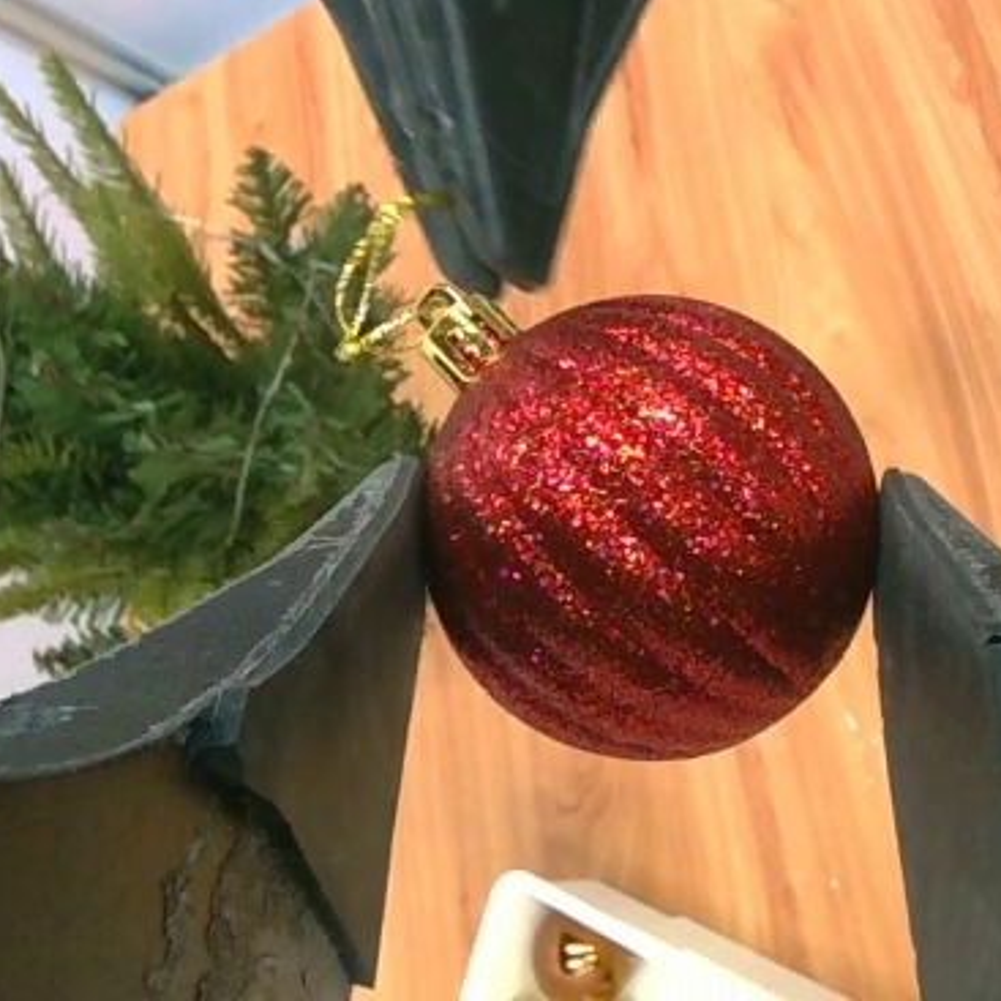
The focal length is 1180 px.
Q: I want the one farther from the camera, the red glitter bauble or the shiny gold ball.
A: The shiny gold ball
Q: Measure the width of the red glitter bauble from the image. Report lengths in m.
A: 0.050 meters
